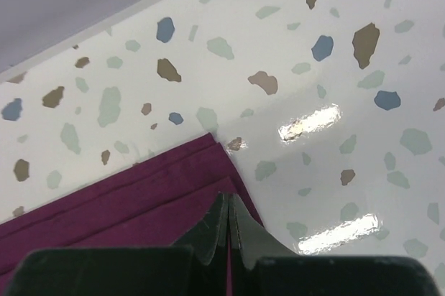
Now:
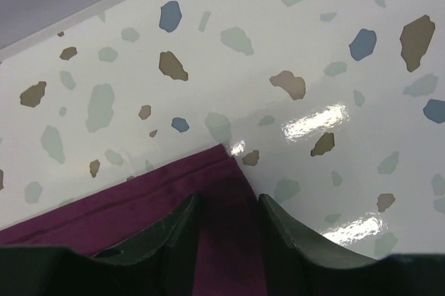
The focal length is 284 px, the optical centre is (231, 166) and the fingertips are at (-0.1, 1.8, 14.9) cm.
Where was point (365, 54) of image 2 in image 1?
[325, 56]
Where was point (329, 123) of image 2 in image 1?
[298, 113]
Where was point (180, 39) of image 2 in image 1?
[173, 48]
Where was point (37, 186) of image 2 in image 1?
[57, 174]
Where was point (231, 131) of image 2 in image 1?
[217, 122]
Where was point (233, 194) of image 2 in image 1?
[221, 175]
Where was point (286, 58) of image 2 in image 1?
[261, 61]
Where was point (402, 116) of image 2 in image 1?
[357, 105]
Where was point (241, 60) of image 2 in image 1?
[224, 64]
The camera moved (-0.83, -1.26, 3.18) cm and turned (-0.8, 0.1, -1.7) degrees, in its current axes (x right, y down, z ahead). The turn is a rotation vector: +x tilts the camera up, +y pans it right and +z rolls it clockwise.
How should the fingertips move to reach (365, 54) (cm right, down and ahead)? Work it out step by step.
Match in image 1: (325, 56)
Lens distortion: small
With the camera's turn undone = (325, 56) rotated by (0.8, -0.1, 1.7) degrees = (328, 54)
Disparity in x = 328 - 365 = -37 px
Pixels from centre = 328 - 231 = 97 px
Depth = (focal length * move right - pixels from centre * move ahead) / disparity = (284 * (-0.83) - 97 * 3.18) / (-37) = (-235.72 - 308.46) / (-37) = -544.18 / (-37) = 14.7 cm
Right of the camera = (x - centre x) * depth / focal length = (365 - 231) * 14.7 / 284 = 6.9 cm
Down from the camera = (y - centre y) * depth / focal length = (54 - 166) * 14.7 / 284 = -5.8 cm
From the fingertips = (right, down, depth) - fingertips = (6.9, -5.8, 14.7) - (-0.1, 1.8, 14.9) = (7.0, -7.6, -0.2) cm
Between the fingers? no
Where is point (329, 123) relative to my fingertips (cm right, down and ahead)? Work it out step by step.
Match in image 1: (298, 113)
Lens distortion: small
With the camera's turn undone = (298, 113) rotated by (0.8, -0.1, 1.7) degrees = (299, 111)
Disparity in x = 299 - 329 = -30 px
Pixels from centre = 299 - 231 = 68 px
Depth = (focal length * move right - pixels from centre * move ahead) / disparity = (284 * (-0.83) - 68 * 3.18) / (-30) = (-235.72 - 216.24) / (-30) = -451.96 / (-30) = 15.1 cm
Right of the camera = (x - centre x) * depth / focal length = (329 - 231) * 15.1 / 284 = 5.2 cm
Down from the camera = (y - centre y) * depth / focal length = (123 - 166) * 15.1 / 284 = -2.3 cm
From the fingertips = (right, down, depth) - fingertips = (5.2, -2.3, 15.1) - (-0.1, 1.8, 14.9) = (5.3, -4.1, 0.2) cm
Between the fingers? no
